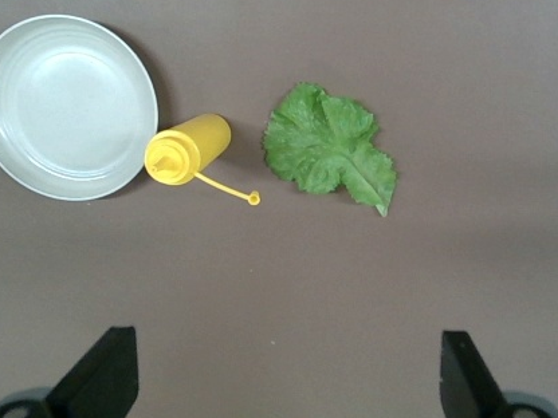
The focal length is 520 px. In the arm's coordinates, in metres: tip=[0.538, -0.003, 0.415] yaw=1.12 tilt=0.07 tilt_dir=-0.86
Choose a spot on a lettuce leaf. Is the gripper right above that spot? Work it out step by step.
Lettuce leaf: at (319, 134)
Spot straight below the gripper: (324, 142)
Error right in the picture ~ -0.004 m
Error up in the picture ~ 0.009 m
Picture right, in the arm's axes = (cos(yaw), sin(yaw)) = (cos(1.12), sin(1.12)) = (0.436, 0.900)
Picture up, in the arm's axes = (-sin(yaw), cos(yaw)) = (-0.900, 0.436)
Move = error right * picture right + error up * picture up = -0.004 * (0.436, 0.900) + 0.009 * (-0.900, 0.436) = (-0.010, 0.000) m
Target = tip + move = (0.538, -0.003) + (-0.010, 0.000) = (0.528, -0.003) m
Distance to move = sqrt((-0.010)**2 + 0.000**2) = 0.010 m
Lined up (within 0.02 m)? 0.010 < 0.02, so yes
